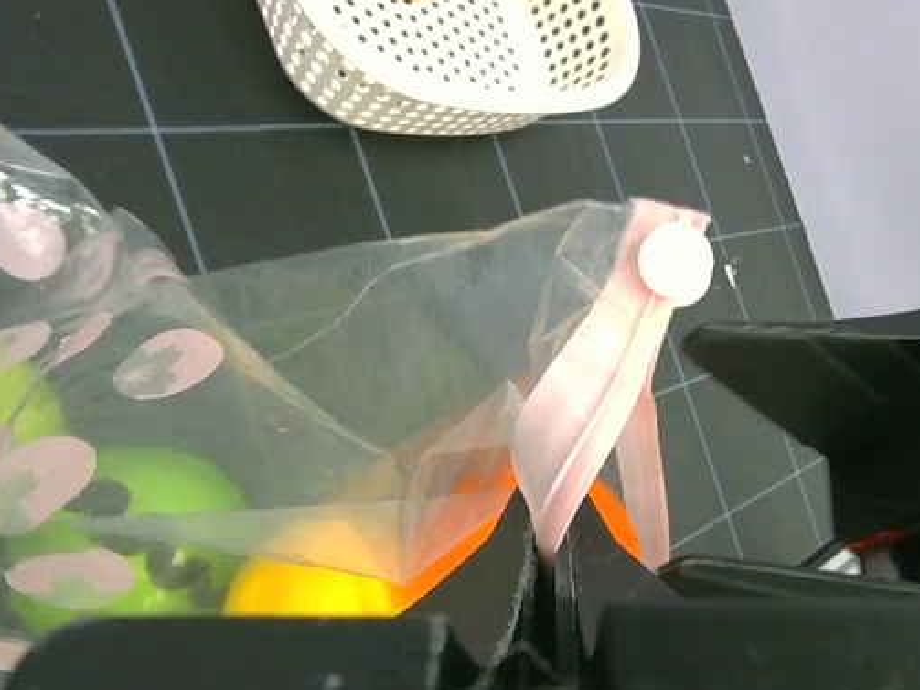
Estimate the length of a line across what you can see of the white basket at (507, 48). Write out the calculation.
Actual span ≈ 22.4 cm
Edge pixels: (277, 51), (639, 51)
Apparent span = 639 - 277 = 362 px
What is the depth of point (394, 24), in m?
0.454
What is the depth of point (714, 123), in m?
0.656
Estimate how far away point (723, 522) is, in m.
0.561
